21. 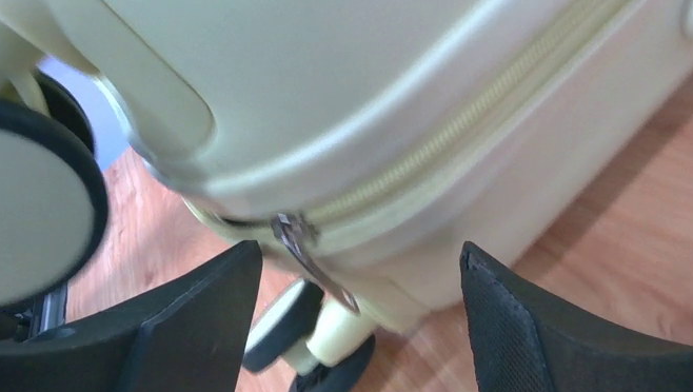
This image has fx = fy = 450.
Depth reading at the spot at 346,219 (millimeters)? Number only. 137
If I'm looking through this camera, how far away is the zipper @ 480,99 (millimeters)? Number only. 131
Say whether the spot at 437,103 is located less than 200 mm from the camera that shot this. Yes.
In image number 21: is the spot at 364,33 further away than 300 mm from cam No.
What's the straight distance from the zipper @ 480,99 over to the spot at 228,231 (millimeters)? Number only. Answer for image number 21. 91
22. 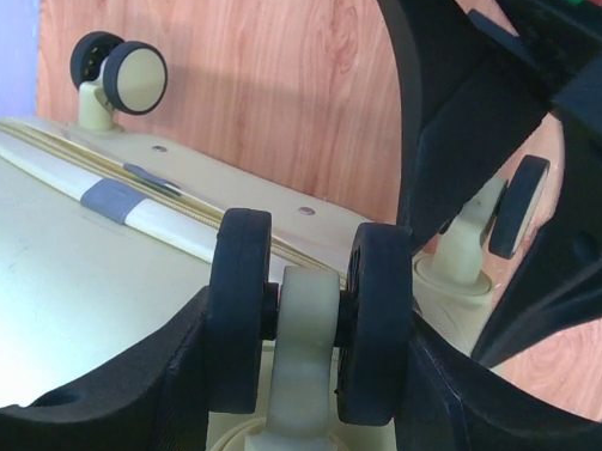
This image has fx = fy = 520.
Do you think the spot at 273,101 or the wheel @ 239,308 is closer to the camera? wheel @ 239,308
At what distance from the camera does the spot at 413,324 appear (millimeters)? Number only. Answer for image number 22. 120
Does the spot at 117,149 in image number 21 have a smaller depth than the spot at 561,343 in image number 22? No.
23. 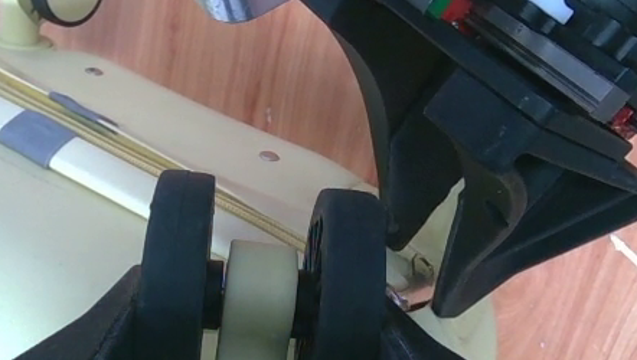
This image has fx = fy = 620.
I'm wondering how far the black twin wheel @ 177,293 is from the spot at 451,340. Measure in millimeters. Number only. 136
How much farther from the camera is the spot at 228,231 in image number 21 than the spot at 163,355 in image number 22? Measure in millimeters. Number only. 53
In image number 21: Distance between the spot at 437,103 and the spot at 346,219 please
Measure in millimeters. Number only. 43
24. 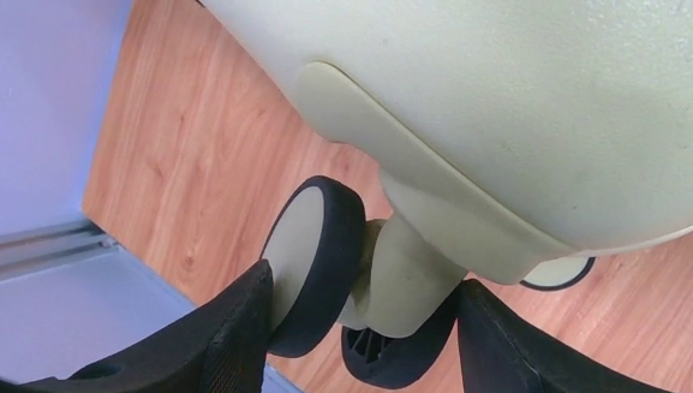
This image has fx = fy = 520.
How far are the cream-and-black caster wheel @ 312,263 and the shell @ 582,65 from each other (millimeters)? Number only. 75
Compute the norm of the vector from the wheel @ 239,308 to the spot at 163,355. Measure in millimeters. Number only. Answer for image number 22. 23
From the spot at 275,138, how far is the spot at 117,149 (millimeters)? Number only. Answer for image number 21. 705
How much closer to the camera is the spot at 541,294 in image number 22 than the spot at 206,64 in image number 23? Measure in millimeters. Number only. 309
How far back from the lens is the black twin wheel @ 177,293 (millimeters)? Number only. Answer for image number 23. 114
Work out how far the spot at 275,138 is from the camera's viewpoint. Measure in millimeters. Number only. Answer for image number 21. 123
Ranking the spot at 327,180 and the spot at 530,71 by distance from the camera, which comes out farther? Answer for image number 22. spot at 327,180
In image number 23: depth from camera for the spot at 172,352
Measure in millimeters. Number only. 113
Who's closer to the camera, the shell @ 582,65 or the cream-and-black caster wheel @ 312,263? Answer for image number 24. shell
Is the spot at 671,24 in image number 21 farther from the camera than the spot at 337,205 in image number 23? Yes.
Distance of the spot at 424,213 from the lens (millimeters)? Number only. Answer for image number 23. 228
